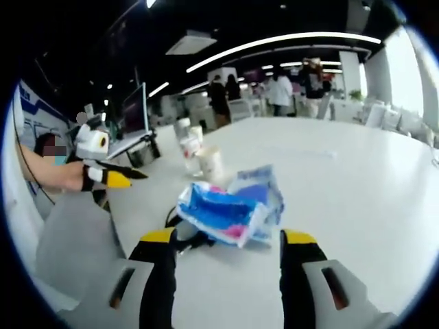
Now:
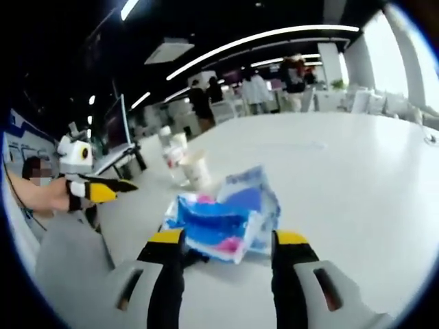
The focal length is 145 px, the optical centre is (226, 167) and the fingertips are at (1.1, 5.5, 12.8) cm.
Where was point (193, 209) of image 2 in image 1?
[206, 196]
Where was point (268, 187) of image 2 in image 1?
[275, 186]
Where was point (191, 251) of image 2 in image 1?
[199, 233]
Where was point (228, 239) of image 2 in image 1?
[234, 226]
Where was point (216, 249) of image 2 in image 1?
[223, 232]
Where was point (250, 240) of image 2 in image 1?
[254, 230]
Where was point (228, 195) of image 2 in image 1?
[237, 188]
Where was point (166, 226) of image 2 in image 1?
[178, 209]
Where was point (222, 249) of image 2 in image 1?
[228, 233]
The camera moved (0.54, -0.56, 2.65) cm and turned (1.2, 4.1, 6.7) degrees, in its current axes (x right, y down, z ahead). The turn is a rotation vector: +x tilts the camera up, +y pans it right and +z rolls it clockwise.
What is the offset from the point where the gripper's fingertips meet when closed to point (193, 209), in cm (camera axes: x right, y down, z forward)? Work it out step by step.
In image 1: (206, 196)
Lens distortion: small
Corrected for the turn = (206, 196) rotated by (-1.2, -4.1, -6.7) degrees = (199, 202)
Disparity in y = 202 - 209 = -7 px, too small to triangulate
Estimated depth ~ 21.8 cm
Right of the camera ~ -5.1 cm
Down from the camera ~ 6.7 cm
From the fingertips = (right, down, depth) - fingertips = (-5.1, 6.7, 21.8) - (1.1, 5.5, 12.8) = (-6.2, 1.2, 9.0) cm
Would the fingertips close on that exact spot? no
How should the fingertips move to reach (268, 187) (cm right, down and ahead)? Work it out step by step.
In image 1: (275, 186)
Lens distortion: small
Corrected for the turn = (275, 186) rotated by (-1.2, -4.1, -6.7) degrees = (266, 184)
Disparity in y = 184 - 187 = -3 px, too small to triangulate
Estimated depth ~ 28.8 cm
Right of the camera ~ 8.7 cm
Down from the camera ~ 4.2 cm
From the fingertips = (right, down, depth) - fingertips = (8.7, 4.2, 28.8) - (1.1, 5.5, 12.8) = (7.6, -1.3, 16.0) cm
Would the fingertips close on that exact spot? no
